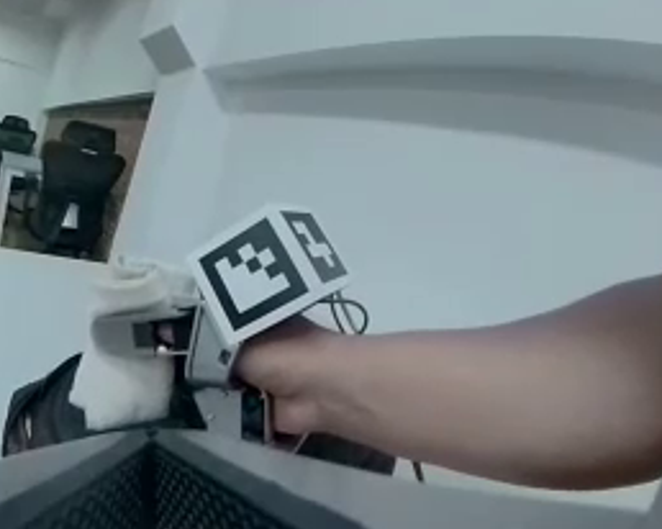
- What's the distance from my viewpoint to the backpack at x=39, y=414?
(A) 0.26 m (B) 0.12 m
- A
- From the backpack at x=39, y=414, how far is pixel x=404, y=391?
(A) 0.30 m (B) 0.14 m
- A
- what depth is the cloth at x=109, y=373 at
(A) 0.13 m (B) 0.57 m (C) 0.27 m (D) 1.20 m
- C
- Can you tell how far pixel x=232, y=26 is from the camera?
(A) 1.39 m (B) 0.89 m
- A
